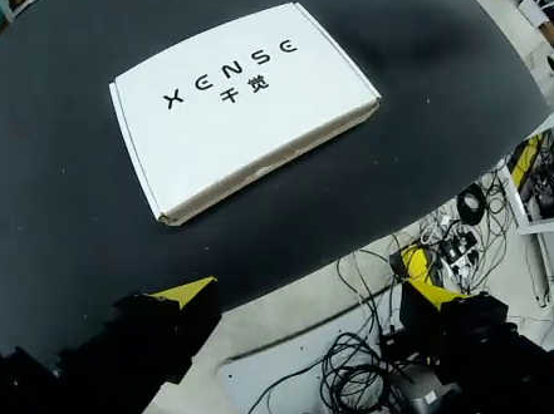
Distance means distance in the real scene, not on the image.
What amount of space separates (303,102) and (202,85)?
0.081 metres

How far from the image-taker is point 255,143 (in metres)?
0.183

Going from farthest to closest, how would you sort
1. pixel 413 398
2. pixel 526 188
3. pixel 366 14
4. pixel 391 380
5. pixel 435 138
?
pixel 526 188, pixel 391 380, pixel 413 398, pixel 366 14, pixel 435 138

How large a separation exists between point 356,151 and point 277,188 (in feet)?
0.262

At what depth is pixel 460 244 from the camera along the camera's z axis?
97.1cm

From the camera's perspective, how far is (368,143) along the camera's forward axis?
23.0 centimetres

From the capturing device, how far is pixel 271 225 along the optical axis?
216 millimetres

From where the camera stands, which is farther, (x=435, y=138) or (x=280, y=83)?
(x=435, y=138)

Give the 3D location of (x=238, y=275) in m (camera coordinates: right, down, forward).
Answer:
(-0.032, 0.055, 0.209)

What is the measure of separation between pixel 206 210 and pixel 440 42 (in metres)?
0.365

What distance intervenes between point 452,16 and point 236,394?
1.201m

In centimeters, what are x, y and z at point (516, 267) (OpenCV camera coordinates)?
(132.9, 38.6, 101.2)

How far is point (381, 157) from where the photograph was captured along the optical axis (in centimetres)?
22.9

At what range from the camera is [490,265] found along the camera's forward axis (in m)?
1.002

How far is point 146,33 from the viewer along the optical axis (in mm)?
240

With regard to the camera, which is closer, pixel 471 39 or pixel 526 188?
pixel 471 39

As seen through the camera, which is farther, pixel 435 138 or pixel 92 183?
pixel 435 138

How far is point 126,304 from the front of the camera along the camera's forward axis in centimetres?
7.5

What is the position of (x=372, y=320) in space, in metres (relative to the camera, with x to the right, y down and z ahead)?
(0.331, 0.418, 0.852)

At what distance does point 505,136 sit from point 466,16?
0.246 metres

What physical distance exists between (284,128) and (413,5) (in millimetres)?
324

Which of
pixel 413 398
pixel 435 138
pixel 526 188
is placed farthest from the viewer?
pixel 526 188

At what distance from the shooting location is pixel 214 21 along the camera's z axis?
24.5cm
